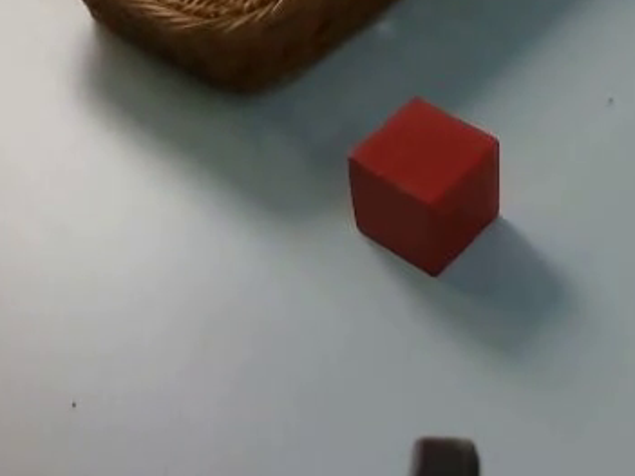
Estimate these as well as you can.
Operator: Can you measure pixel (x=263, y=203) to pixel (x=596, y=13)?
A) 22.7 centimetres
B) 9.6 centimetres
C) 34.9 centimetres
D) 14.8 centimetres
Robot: A) 22.7 centimetres
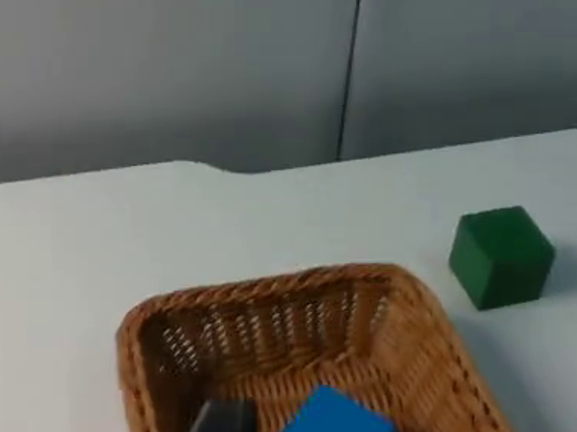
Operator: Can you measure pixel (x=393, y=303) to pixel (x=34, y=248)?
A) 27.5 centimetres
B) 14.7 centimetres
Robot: A) 27.5 centimetres
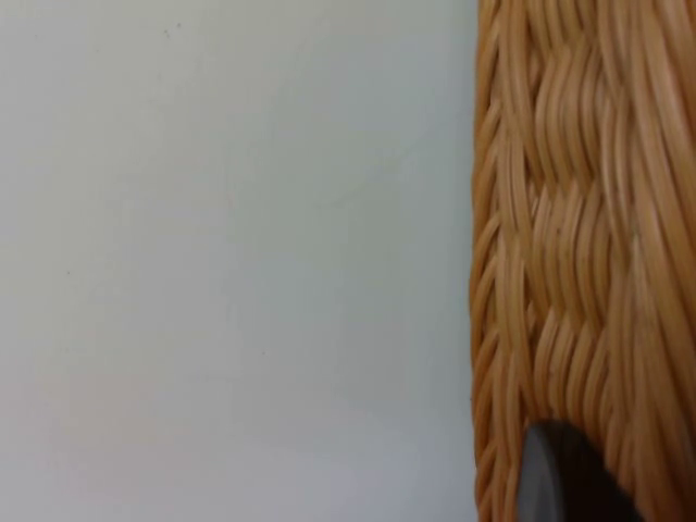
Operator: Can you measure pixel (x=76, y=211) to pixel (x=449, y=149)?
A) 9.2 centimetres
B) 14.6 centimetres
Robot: B) 14.6 centimetres
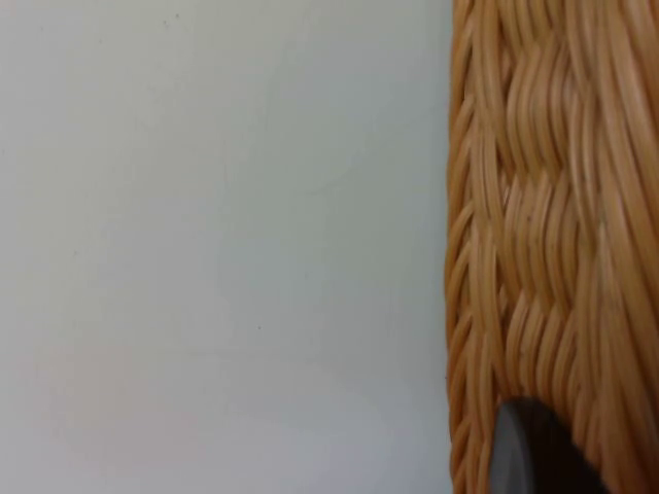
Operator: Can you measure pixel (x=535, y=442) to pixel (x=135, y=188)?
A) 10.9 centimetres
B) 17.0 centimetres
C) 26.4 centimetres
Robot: B) 17.0 centimetres
